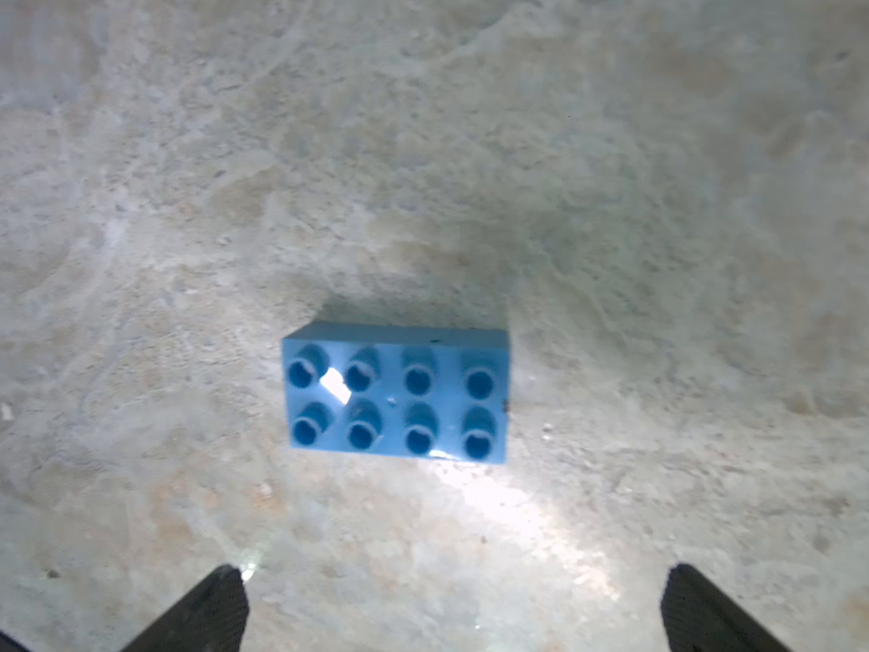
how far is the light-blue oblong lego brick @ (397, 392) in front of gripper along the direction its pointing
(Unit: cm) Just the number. 4
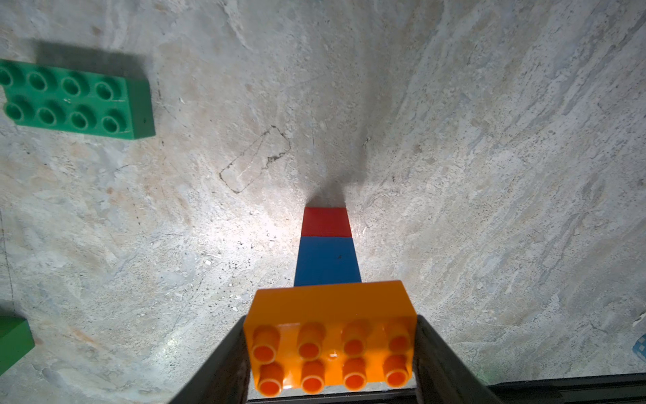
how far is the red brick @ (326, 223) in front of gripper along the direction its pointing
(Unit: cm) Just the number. 7
